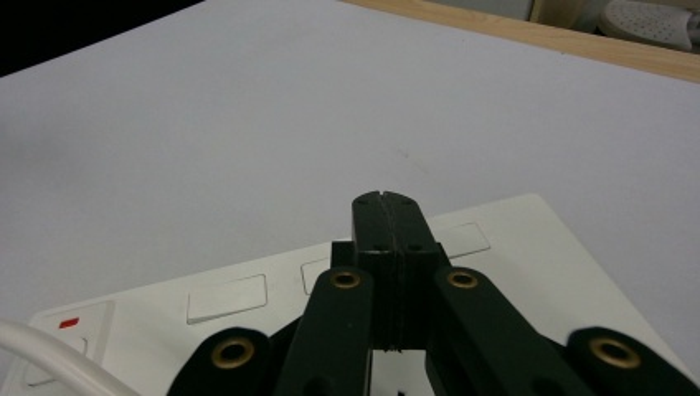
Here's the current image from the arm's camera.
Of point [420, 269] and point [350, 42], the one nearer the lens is point [420, 269].
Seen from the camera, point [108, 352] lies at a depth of 12.2cm.
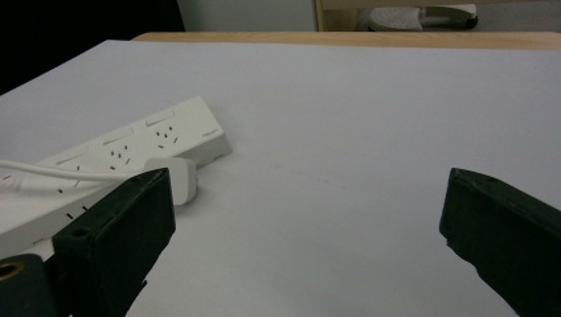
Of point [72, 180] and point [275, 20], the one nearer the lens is point [72, 180].
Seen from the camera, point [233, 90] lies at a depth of 35.9cm.
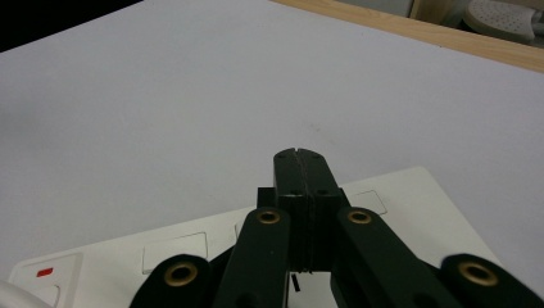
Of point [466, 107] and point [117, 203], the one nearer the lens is point [117, 203].
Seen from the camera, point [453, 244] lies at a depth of 12.2cm.
